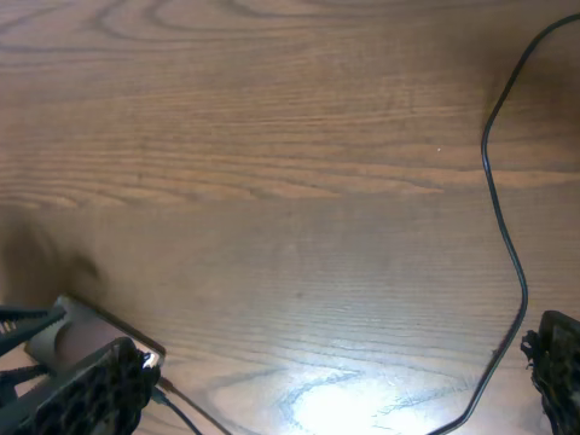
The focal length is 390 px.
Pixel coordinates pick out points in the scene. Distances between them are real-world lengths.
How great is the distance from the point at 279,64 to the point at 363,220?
207mm

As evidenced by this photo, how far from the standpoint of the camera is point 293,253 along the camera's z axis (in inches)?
16.71

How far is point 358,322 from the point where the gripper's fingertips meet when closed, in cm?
31.4

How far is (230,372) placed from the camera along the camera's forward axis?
1.421ft

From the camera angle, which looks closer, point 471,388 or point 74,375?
point 74,375

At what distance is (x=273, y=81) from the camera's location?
45.5 cm

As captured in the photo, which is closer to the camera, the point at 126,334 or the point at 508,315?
the point at 508,315

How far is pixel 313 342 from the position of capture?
40.7cm

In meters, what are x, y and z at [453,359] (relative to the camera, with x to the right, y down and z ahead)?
(0.156, 0.136, 0.361)

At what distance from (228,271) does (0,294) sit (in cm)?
33.2

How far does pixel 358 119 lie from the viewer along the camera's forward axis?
41.8 cm

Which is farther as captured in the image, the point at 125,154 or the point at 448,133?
the point at 125,154

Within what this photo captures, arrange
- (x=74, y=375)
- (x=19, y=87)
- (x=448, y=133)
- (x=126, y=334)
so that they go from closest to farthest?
1. (x=74, y=375)
2. (x=448, y=133)
3. (x=126, y=334)
4. (x=19, y=87)

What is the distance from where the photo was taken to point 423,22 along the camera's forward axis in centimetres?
40.6

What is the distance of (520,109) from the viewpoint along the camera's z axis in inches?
14.37

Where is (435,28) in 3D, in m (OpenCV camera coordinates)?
(0.155, -0.201, 0.401)

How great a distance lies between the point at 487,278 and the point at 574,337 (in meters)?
0.317

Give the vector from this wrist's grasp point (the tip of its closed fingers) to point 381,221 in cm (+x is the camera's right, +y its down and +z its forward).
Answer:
(8.6, -3.0, 30.3)

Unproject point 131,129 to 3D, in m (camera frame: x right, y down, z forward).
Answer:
(-0.199, -0.111, 0.512)

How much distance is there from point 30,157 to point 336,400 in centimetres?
50.6

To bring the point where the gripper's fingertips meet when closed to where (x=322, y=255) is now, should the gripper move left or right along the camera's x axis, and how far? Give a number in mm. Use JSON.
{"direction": "right", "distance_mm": 27}

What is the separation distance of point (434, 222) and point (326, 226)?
4.34 inches

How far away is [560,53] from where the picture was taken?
35.8 centimetres

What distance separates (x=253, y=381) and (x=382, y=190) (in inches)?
9.64

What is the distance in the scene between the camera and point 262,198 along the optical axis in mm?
443

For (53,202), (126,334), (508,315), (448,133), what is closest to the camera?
(508,315)

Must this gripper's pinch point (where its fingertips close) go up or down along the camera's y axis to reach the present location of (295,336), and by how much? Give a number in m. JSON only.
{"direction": "down", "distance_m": 0.091}
